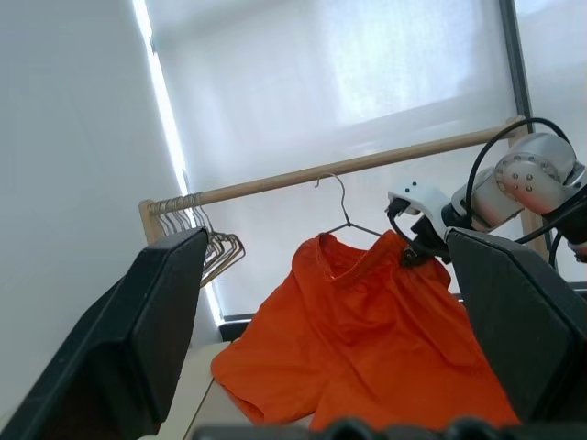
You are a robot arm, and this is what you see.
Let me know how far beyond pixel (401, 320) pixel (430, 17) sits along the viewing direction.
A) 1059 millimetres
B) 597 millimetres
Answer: B) 597 millimetres
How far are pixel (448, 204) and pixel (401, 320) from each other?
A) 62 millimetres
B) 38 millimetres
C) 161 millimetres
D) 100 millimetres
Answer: C) 161 millimetres
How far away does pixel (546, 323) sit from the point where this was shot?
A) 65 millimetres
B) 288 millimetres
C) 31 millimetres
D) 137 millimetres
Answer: A) 65 millimetres
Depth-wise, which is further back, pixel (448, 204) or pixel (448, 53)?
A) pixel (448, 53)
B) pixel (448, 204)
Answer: A) pixel (448, 53)
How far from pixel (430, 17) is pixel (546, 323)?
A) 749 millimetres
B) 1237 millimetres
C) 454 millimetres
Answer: B) 1237 millimetres
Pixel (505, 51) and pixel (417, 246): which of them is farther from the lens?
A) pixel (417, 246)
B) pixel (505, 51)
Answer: B) pixel (505, 51)
